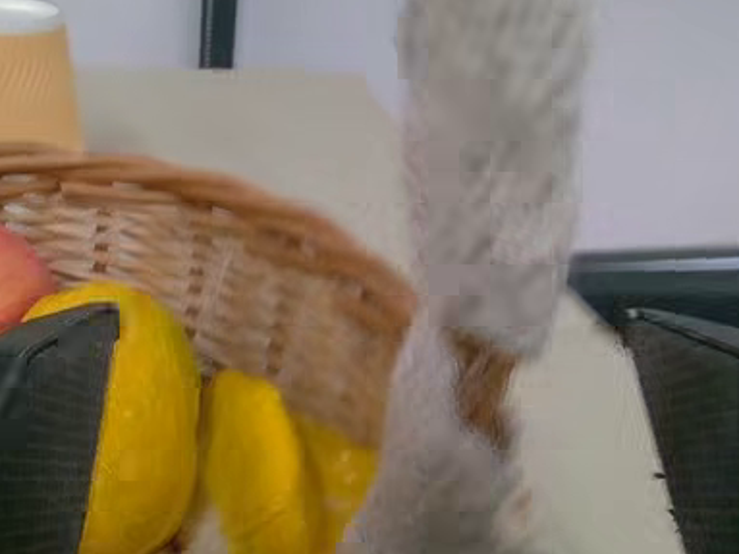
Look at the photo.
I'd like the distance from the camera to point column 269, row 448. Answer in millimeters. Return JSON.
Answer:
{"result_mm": 198}
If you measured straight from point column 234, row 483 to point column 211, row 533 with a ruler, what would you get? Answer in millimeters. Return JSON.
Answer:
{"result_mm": 14}
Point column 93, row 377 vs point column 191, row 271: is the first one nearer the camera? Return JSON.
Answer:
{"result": true}
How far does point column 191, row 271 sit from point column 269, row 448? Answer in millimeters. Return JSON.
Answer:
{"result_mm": 78}
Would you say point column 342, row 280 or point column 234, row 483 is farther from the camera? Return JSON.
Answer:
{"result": "point column 342, row 280"}
